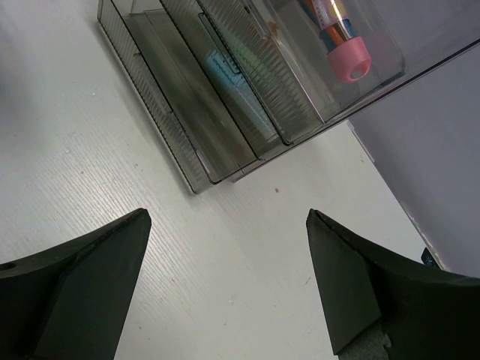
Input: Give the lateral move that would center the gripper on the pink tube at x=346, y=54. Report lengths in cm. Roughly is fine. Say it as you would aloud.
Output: Right: twelve centimetres.
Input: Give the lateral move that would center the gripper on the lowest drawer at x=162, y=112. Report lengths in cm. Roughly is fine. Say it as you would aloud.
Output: Left: eight centimetres.
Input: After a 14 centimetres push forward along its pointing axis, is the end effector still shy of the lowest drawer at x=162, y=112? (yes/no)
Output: Yes.
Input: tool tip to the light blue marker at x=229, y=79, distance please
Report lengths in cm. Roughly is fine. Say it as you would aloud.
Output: Twenty-one centimetres.
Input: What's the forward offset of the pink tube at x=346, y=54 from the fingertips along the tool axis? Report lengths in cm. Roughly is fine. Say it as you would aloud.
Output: Twenty-three centimetres.
